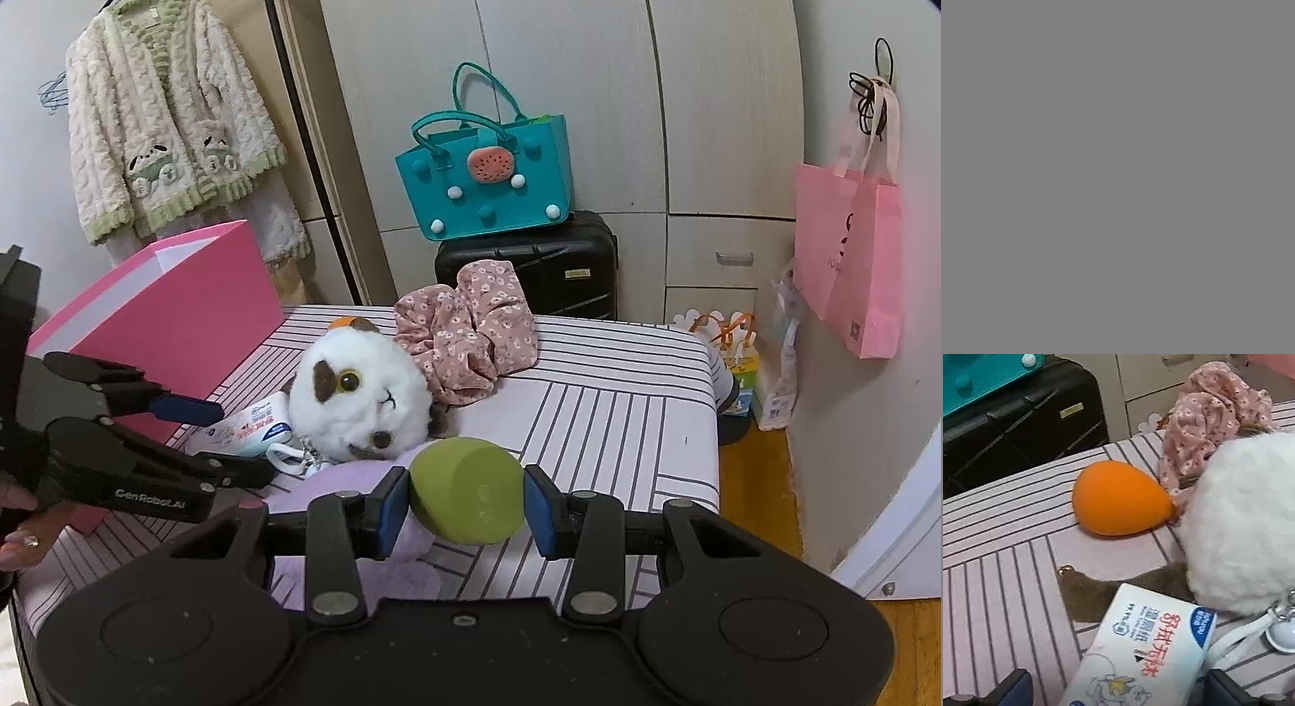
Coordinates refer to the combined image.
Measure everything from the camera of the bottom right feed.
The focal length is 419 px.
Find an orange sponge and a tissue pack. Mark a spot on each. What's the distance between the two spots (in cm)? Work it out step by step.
Orange sponge: pixel (1121, 497), depth ≈ 20.6 cm
Tissue pack: pixel (1135, 677), depth ≈ 14.8 cm
Difference in the image plane ≈ 7.6 cm
Depth difference = 20.6 − 14.8 = 5.8 cm
Straight-line distance = √(difference in the image plane² + depth difference²) = √(7.6² + 5.8²) = 9.6 cm
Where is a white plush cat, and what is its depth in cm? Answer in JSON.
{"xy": [1272, 525], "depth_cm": 13.9}
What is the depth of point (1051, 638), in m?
0.191
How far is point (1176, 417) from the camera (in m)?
0.209
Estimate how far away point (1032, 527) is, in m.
0.243
